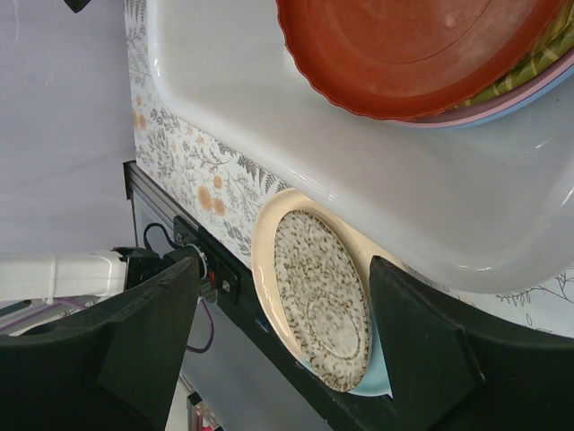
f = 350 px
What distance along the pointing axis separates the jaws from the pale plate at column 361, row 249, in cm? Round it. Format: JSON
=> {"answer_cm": 9}
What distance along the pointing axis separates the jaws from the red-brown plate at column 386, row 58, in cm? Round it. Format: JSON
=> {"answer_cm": 15}
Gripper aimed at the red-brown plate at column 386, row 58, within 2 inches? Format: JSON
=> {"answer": false}
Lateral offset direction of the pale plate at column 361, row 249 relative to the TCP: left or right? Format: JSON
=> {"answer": "right"}
